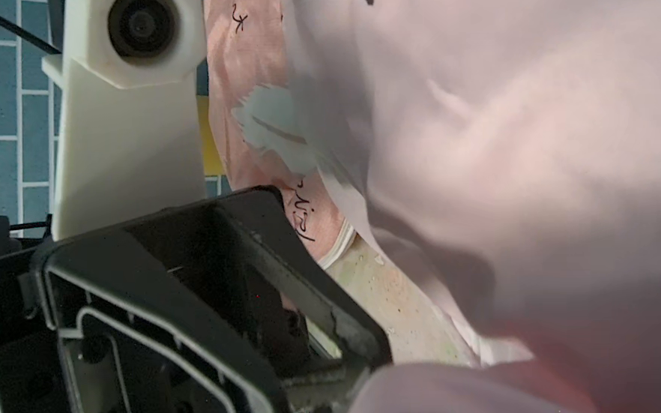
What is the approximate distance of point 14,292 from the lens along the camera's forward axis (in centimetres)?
15.2

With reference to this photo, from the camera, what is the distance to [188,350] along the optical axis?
0.139 meters

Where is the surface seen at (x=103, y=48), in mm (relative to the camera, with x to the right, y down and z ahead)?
(-63, -41, 136)

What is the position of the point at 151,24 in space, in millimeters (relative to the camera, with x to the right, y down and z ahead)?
(-52, -50, 140)

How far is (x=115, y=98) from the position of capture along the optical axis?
0.521ft

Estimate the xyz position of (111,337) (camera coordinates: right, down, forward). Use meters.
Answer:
(-0.062, 0.033, 0.147)

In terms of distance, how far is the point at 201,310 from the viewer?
13.7cm

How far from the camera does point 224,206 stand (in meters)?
0.172

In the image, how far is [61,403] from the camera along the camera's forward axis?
159 mm

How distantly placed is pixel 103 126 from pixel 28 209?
67.9 cm

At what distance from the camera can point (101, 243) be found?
0.495 ft

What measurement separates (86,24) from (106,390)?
0.322 ft

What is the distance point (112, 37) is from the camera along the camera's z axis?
0.448 feet

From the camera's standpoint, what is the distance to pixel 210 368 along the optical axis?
135 mm
